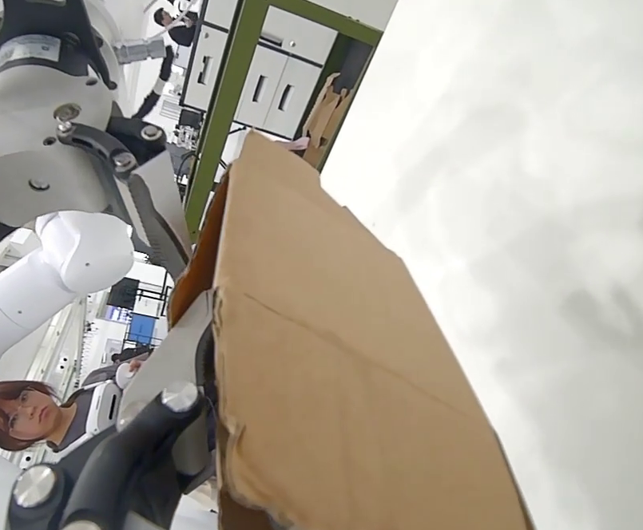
The camera is separated from the spot at (318, 107) by 105.3 cm.
The camera depth at the spot at (48, 162) is 13.2 cm.
Measured from the camera, the spot at (525, 448) is 26.0 cm away.
Of the spot at (603, 185) and the spot at (481, 13), the more distant from the viewpoint is the spot at (481, 13).
